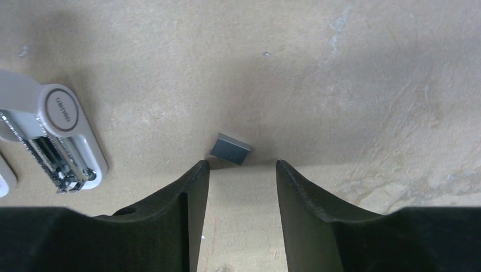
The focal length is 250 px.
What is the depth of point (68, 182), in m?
0.14
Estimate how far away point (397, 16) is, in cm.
11.5
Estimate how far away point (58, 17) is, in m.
0.11
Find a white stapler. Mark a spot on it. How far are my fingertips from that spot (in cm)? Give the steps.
Where the fingertips would meet: at (242, 165), depth ≈ 15.0 cm
White stapler: at (44, 123), depth ≈ 10.8 cm
Ahead = object depth - fingertip depth = 10.8 - 15.0 = -4.2 cm
Right of the fingertips ≈ -8.7 cm
Down from the fingertips ≈ -2.3 cm
Straight-line distance = √(ahead² + right² + down²) = √((-4.2)² + (-8.7)² + (-2.3)²) = 9.9 cm
